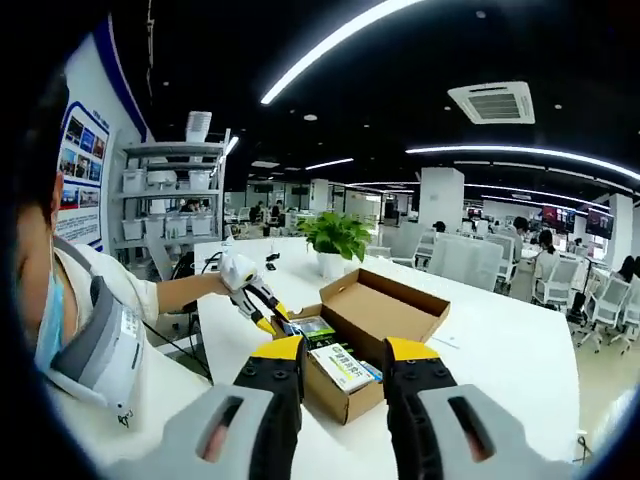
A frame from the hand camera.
Operator: Camera distance of the point at (x=245, y=273)?
Robot: roughly 0.40 m
Operator: Can you tell how far the point at (x=245, y=395) is from the camera?
Robot: roughly 0.05 m
Operator: Would the point at (x=329, y=66) be more than 0.88 m from the camera in this shot?
Robot: yes
Operator: Estimate depth: the point at (x=486, y=127).
Robot: roughly 2.23 m
